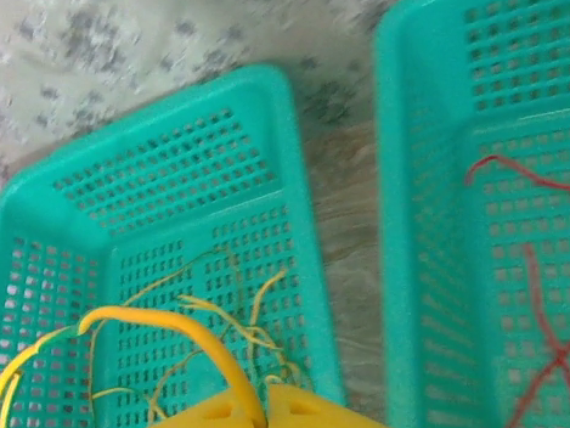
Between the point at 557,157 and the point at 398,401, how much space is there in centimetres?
20.6

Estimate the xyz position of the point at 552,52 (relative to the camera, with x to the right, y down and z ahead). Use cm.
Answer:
(15.9, -9.6, 29.4)

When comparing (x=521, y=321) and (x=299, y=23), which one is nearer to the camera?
(x=521, y=321)

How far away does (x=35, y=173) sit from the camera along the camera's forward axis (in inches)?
14.36

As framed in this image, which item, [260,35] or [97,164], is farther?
[97,164]

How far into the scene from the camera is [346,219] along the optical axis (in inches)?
14.17

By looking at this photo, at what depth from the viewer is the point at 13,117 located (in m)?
0.35

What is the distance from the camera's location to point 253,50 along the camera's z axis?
317mm

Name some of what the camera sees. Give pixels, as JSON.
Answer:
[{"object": "single yellow cable", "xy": [173, 324]}]

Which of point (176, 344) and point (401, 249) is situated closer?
point (401, 249)

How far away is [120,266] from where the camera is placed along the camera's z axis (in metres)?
0.42

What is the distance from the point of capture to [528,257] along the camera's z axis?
29.5 centimetres

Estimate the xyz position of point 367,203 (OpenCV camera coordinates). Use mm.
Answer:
(61, -7, 358)

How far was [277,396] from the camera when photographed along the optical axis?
8.5 cm

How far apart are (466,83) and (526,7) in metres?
0.05

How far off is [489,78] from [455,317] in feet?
0.51

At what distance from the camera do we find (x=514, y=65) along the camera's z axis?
0.993 ft

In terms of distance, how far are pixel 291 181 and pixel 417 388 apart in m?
0.12
